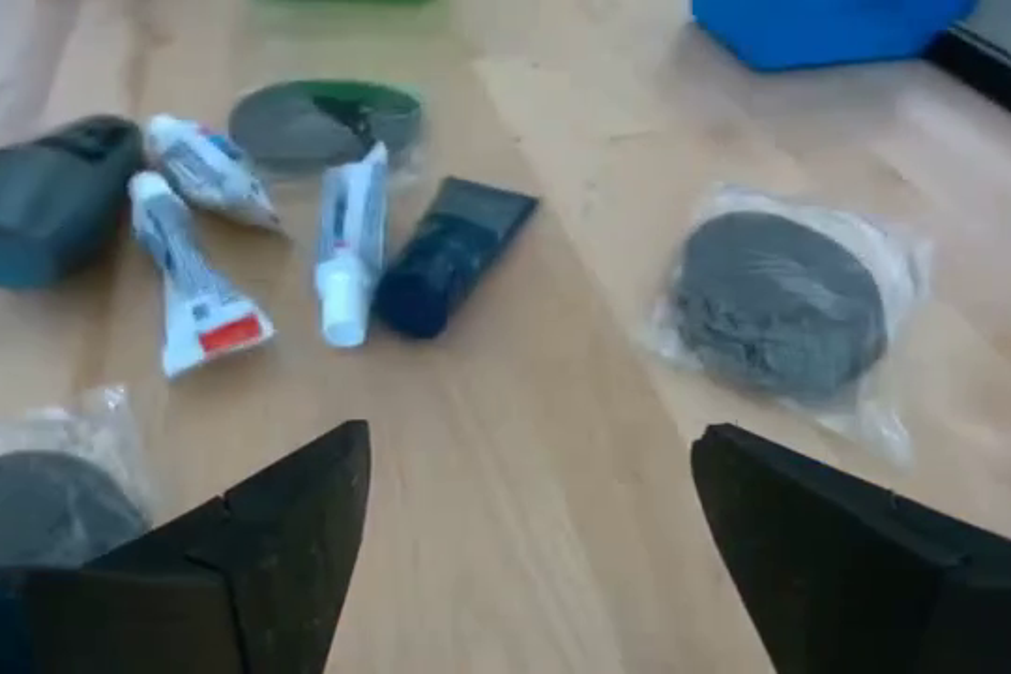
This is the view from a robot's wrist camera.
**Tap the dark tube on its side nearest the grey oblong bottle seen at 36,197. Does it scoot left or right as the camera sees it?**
Right.

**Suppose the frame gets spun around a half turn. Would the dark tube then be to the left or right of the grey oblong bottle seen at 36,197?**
Left.

